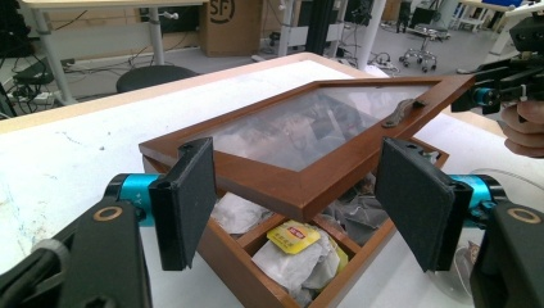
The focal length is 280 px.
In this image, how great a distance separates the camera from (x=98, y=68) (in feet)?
7.373

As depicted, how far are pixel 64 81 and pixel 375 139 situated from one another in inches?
72.01

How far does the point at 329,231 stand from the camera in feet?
0.661

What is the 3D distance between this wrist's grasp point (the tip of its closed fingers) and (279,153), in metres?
0.079

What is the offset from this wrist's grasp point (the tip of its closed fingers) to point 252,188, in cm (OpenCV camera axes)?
(-2.0, 1.1, 2.7)

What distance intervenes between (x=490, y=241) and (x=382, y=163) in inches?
1.68

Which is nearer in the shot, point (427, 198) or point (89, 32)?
point (427, 198)

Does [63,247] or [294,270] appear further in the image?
[294,270]

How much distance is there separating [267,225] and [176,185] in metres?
0.135

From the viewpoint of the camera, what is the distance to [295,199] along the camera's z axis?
5.15 inches

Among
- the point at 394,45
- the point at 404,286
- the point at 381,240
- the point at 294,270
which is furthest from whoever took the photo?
the point at 394,45

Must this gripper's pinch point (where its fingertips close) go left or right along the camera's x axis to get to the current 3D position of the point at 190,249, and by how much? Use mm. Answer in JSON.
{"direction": "left", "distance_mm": 34}

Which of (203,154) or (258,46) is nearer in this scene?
(203,154)

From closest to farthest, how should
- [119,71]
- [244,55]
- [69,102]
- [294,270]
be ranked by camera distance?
[294,270], [69,102], [119,71], [244,55]

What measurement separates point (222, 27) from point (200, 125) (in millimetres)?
2647

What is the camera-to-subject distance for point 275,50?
10.151 feet

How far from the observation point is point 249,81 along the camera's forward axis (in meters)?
0.557

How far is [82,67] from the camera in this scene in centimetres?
219.5

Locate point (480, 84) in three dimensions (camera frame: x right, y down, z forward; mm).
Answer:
(199, -65, 261)

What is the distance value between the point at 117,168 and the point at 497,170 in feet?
1.637

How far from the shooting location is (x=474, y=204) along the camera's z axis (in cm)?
7.4

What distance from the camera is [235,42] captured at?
9.116ft

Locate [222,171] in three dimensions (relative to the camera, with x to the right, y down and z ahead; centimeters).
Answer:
(-3.0, 1.1, 17.1)

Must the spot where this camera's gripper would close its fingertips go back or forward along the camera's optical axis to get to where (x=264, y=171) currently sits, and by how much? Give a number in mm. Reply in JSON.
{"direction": "forward", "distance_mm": 48}

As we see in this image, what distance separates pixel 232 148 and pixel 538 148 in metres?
0.322

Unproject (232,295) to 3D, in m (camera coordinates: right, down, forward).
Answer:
(-0.028, 0.106, 0.205)

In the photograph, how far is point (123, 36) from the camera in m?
1.707
